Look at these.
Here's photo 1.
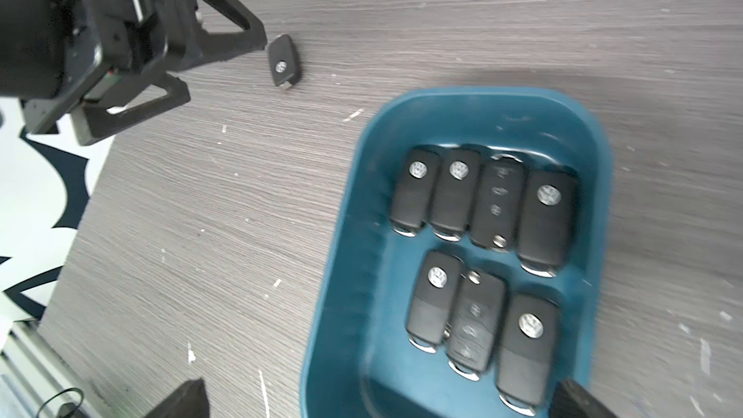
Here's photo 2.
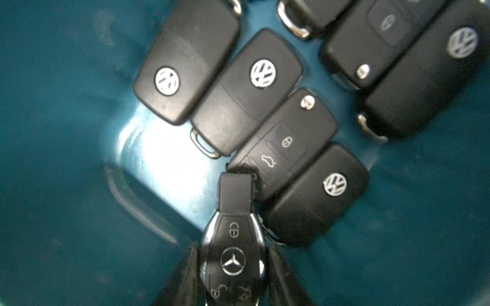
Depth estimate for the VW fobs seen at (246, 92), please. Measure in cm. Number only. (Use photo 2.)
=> 8.7
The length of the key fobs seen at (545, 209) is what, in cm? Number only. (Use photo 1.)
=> 6.3
